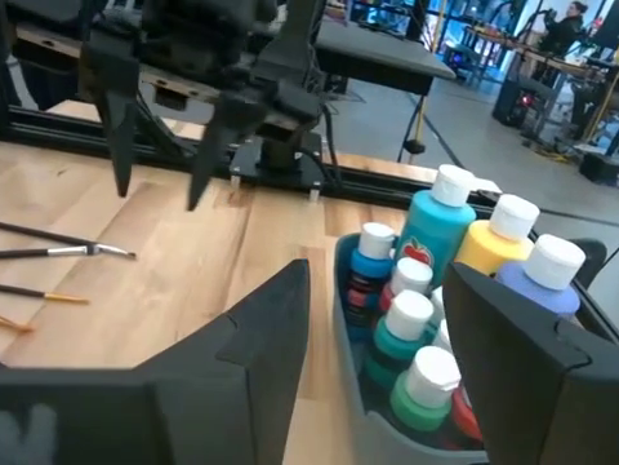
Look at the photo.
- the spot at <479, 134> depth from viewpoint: 424 centimetres
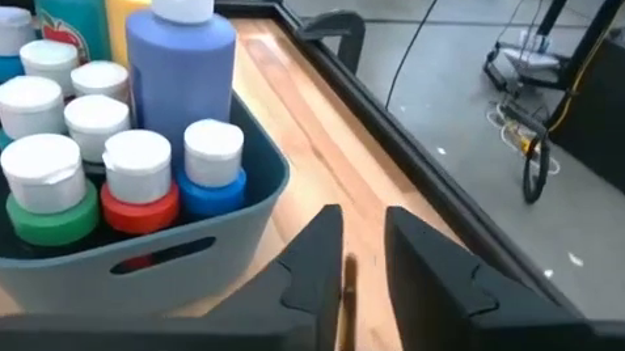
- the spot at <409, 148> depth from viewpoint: 38 centimetres
